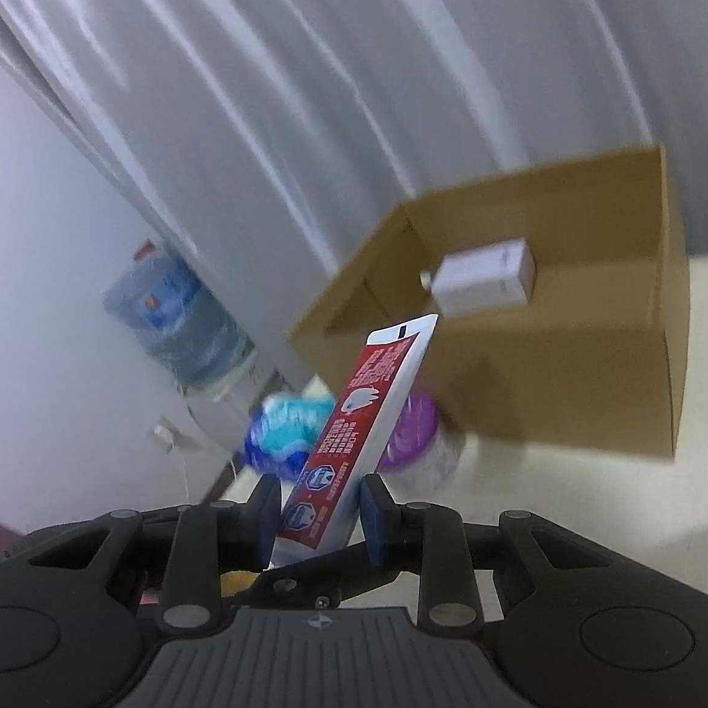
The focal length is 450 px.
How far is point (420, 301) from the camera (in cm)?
50.9
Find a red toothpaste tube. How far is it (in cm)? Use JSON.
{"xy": [318, 519], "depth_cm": 13.1}
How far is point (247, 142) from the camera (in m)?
0.638
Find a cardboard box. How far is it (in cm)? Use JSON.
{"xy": [585, 365], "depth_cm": 21.6}
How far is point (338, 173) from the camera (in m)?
0.633
